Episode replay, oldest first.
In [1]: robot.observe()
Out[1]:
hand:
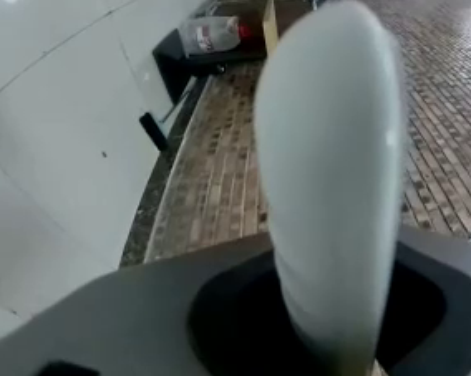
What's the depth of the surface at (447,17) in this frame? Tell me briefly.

It's roughly 181cm from the lens.

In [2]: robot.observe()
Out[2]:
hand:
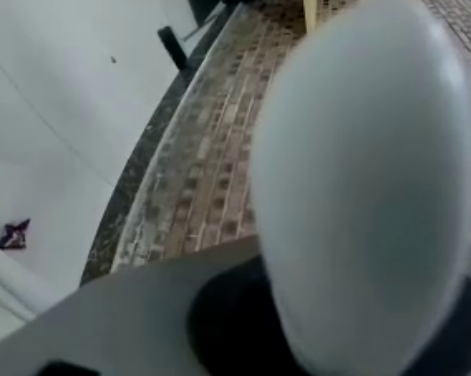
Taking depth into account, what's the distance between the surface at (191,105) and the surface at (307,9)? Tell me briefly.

The distance is about 76cm.

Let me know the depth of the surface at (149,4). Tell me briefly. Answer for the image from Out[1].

About 125cm.

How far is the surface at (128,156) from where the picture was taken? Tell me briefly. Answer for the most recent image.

I'd estimate 108cm.

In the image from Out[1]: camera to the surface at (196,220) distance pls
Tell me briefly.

Estimated at 120cm.

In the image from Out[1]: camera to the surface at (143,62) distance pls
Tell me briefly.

Around 129cm.

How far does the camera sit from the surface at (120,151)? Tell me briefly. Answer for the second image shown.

The camera is 103cm from the surface at (120,151).

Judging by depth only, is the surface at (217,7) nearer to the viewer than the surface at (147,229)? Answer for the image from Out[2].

No.

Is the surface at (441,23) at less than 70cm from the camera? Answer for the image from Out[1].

No.

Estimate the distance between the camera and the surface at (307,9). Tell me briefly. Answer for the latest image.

101cm from the camera.

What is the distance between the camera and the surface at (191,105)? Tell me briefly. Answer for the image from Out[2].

Roughly 115cm from the viewpoint.

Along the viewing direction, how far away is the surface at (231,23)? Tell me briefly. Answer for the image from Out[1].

That's 151cm.

